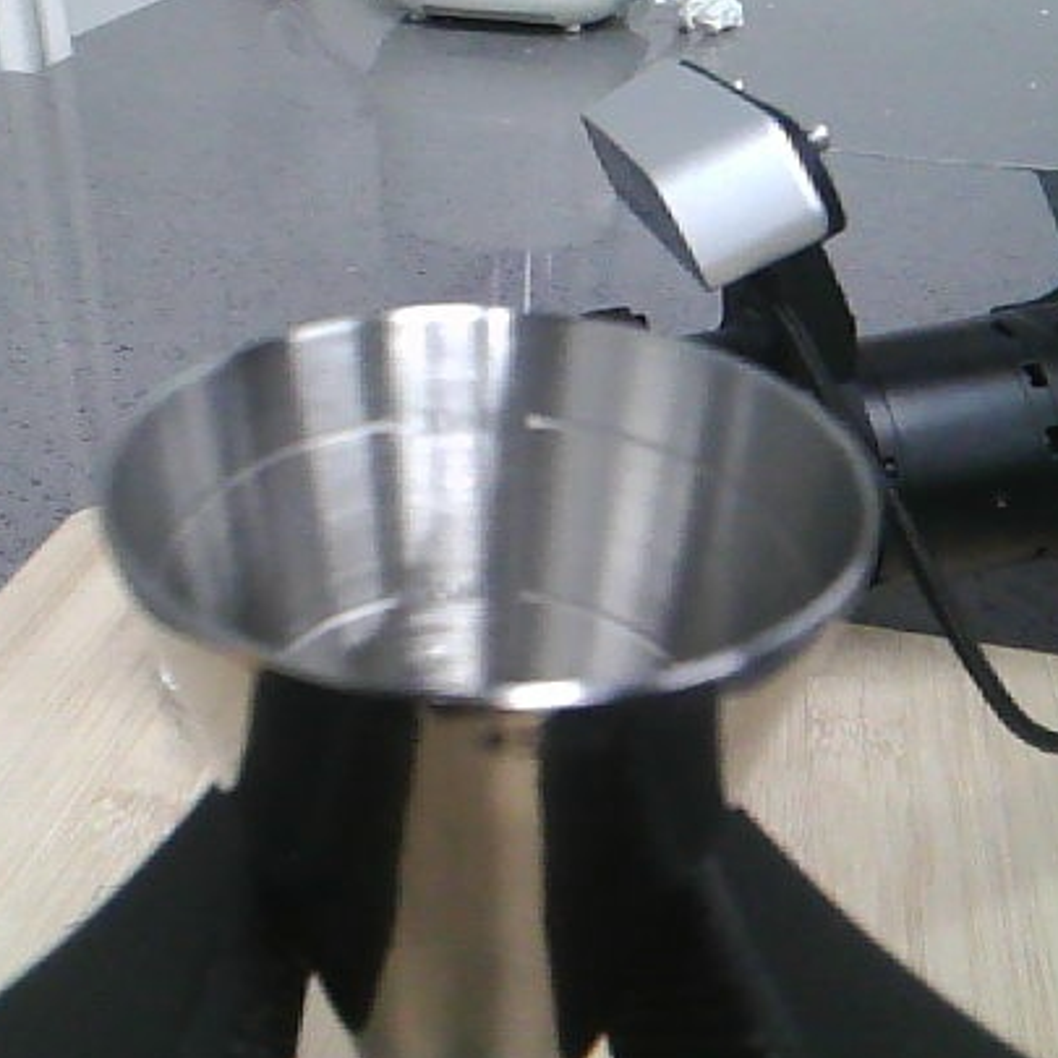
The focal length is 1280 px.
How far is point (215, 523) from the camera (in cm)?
9.5
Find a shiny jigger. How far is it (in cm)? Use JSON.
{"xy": [481, 552], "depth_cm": 10.8}
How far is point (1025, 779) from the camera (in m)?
0.281
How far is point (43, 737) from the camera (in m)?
0.280
